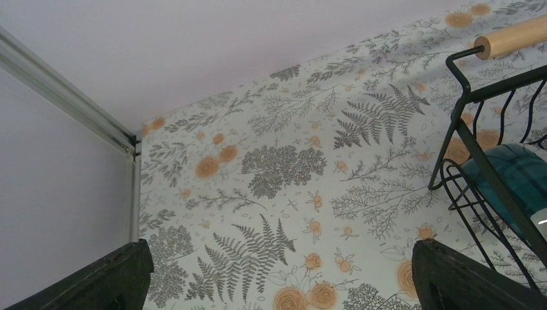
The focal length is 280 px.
Starting from the current fingertip position, how should the arm move in the gripper frame to reach the dish rack seen at x=504, y=41?
Options: right by 15.8 cm / down by 6.1 cm / forward by 14.1 cm | left by 15.8 cm / up by 6.1 cm / forward by 14.1 cm | left by 15.8 cm / down by 6.1 cm / forward by 14.1 cm | right by 15.8 cm / up by 6.1 cm / forward by 14.1 cm
right by 15.8 cm / up by 6.1 cm / forward by 14.1 cm
